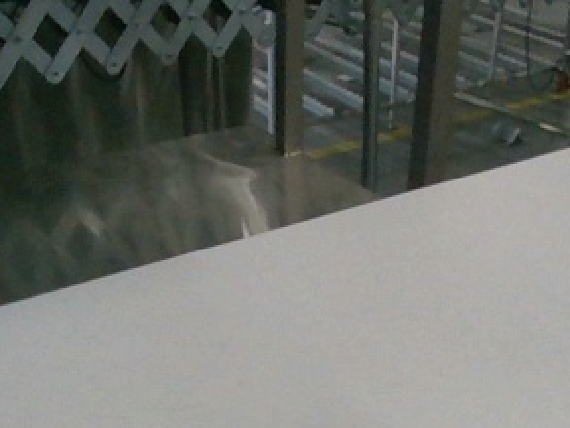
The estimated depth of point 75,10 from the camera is 4.7 ft.
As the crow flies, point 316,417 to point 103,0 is 3.8 ft.
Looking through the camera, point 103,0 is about 4.8 ft away.
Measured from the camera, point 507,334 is 1.7 ft away.
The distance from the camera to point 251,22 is 5.5 ft.
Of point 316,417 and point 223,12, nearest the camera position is point 316,417.
